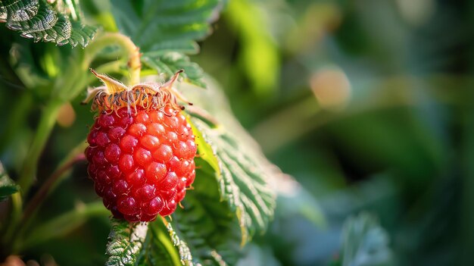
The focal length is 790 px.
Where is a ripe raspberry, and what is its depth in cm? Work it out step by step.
Location: (141, 151)
Edge pixels: (138, 86), (144, 220)
Apparent size = sqrt((144 - 138)^2 + (220 - 86)^2) = 134 px
True size ≈ 2.2 cm
Depth = focal length * true size / apparent size = 790 * 2.2 / 134 = 13.0 cm
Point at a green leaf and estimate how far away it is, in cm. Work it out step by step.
Location: (233, 161)
Edge pixels: (185, 84), (265, 228)
Apparent size = sqrt((265 - 185)^2 + (228 - 84)^2) = 165 px
True size ≈ 3.2 cm
Depth = focal length * true size / apparent size = 790 * 3.2 / 165 = 15.3 cm
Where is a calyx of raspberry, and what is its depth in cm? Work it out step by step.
Location: (134, 95)
Edge pixels: (87, 95), (190, 102)
Apparent size = sqrt((190 - 87)^2 + (102 - 95)^2) = 103 px
True size ≈ 1.7 cm
Depth = focal length * true size / apparent size = 790 * 1.7 / 103 = 13.0 cm
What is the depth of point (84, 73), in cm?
15.0
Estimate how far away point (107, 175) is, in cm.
13.0
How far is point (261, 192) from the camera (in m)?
0.15
